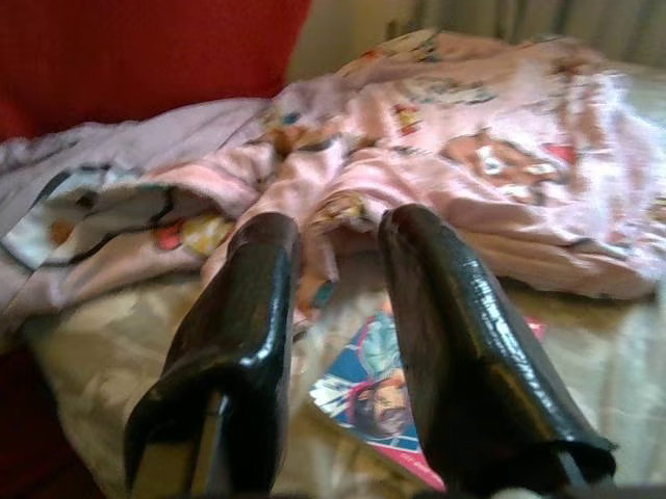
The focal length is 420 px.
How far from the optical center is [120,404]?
37.7 cm

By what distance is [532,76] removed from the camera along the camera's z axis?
0.940 metres

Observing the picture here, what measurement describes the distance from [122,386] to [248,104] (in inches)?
22.27

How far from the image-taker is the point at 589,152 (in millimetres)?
674

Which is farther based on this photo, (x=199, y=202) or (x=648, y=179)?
(x=648, y=179)

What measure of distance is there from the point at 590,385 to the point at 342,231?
0.881ft

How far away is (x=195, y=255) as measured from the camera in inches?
17.66

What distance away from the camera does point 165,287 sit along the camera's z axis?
445mm

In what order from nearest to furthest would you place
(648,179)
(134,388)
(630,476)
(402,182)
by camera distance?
(630,476)
(134,388)
(402,182)
(648,179)

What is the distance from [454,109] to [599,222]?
1.312ft

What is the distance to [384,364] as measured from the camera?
0.365 metres

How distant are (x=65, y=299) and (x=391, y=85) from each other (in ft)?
2.507

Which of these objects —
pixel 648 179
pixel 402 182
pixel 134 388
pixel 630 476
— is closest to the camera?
pixel 630 476

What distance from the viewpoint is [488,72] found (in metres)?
0.979

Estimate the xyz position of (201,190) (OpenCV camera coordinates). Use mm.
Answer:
(-136, -59, 454)

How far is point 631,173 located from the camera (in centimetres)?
64.3

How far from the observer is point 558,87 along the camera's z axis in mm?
896

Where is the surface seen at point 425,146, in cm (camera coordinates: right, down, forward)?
(16.4, -16.7, 70.1)

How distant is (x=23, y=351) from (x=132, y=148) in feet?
0.916

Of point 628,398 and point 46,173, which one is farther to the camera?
point 46,173

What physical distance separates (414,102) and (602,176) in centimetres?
38.3

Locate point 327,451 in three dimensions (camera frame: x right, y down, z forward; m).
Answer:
(0.000, 0.156, 0.315)
